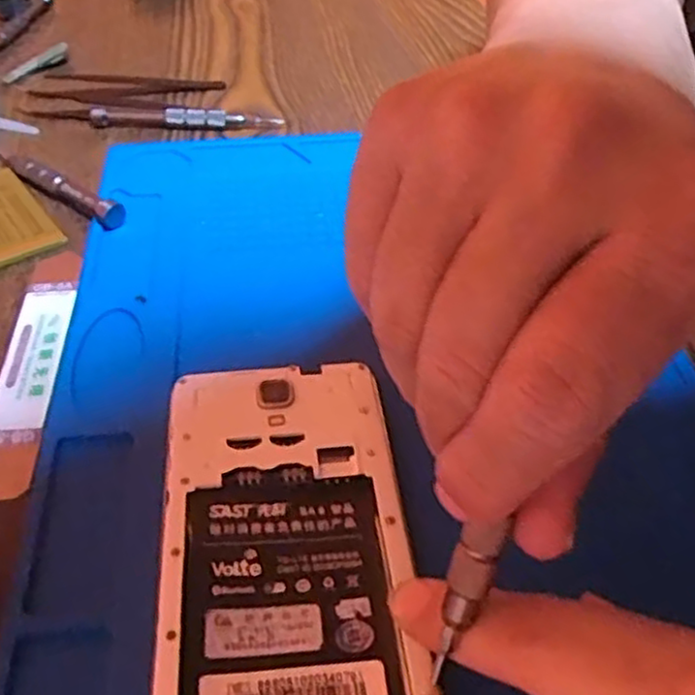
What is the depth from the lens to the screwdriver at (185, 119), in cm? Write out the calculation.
Edge pixels: (86, 116), (284, 122)
True size parallel to the image plane ≈ 11.0 cm
Apparent size = sqrt((284 - 86)^2 + (122 - 116)^2) = 198 px
Focal length ≈ 740 px
Depth = focal length * true size / apparent size = 740 * 11.0 / 198 = 41.1 cm
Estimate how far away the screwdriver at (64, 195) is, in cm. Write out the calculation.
Edge pixels: (3, 160), (124, 221)
True size parallel to the image plane ≈ 6.5 cm
Apparent size = sqrt((124 - 3)^2 + (221 - 160)^2) = 136 px
Depth = focal length * true size / apparent size = 740 * 6.5 / 136 = 35.4 cm
